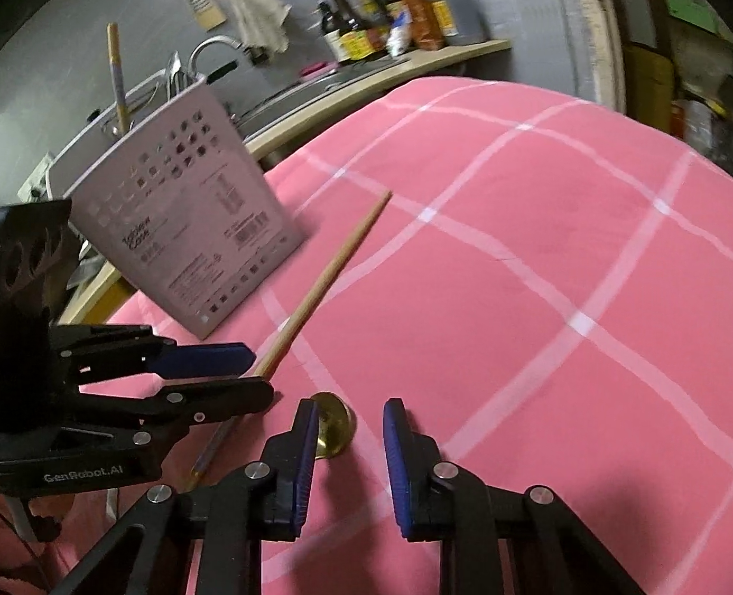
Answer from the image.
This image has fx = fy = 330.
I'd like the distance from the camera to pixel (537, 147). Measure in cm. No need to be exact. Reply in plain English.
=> The estimated depth of pixel (537, 147) from the camera is 18 cm.
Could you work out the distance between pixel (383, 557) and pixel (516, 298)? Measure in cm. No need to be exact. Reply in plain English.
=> The estimated distance from pixel (516, 298) to pixel (383, 557) is 12 cm.
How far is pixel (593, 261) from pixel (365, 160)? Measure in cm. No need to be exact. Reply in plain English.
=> Going straight from pixel (593, 261) to pixel (365, 160) covers 19 cm.
